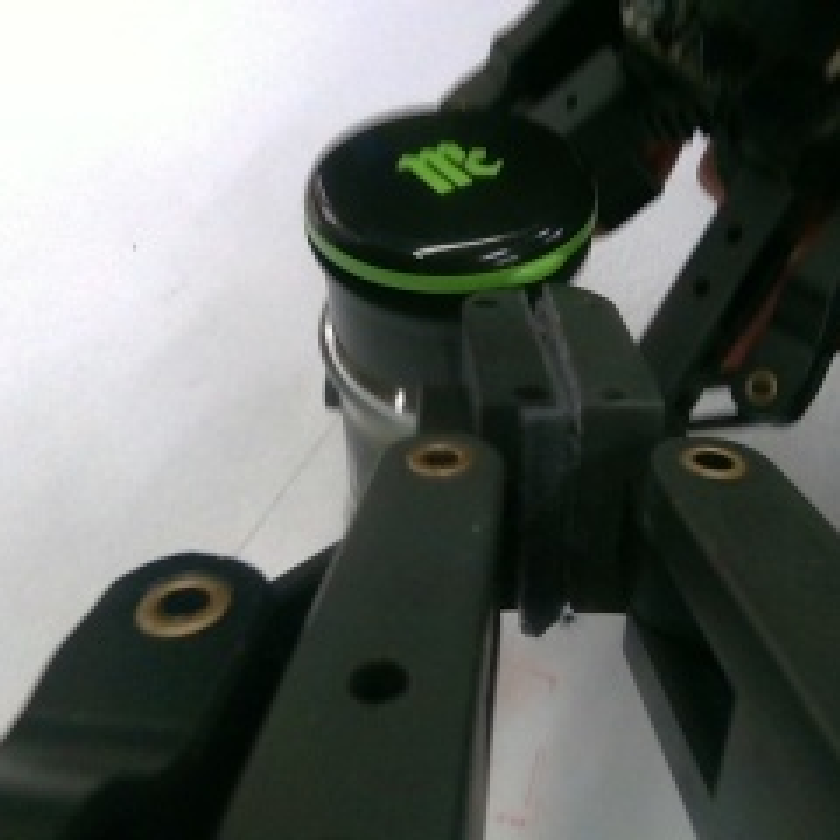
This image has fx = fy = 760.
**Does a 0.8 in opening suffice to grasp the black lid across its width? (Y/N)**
N

